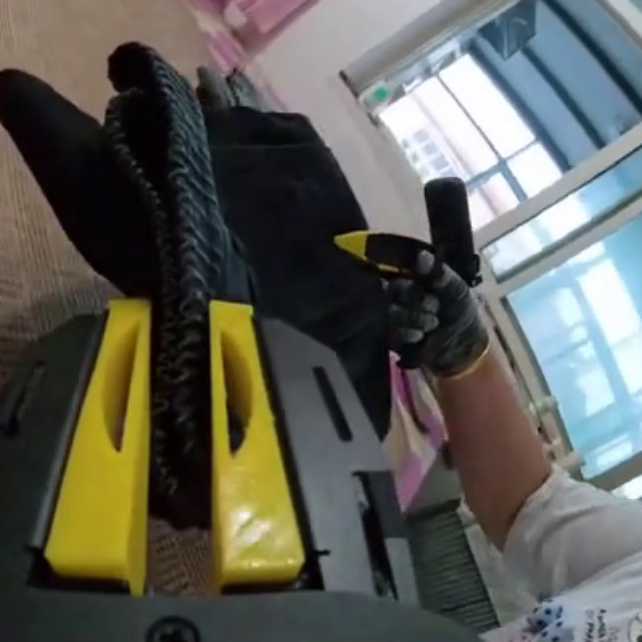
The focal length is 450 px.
1. Relative to the point at [26, 425], how far back does the point at [345, 50] sit?
It's 171 centimetres deeper.
2. Q: distance between the point at [332, 465] and the point at [345, 50]?
It's about 207 centimetres.
3. Which is at less depth: the point at [449, 493] or the point at [351, 166]?
The point at [449, 493] is closer.
4. Who's closer to the camera, the point at [332, 465] or the point at [478, 581]?
The point at [332, 465].
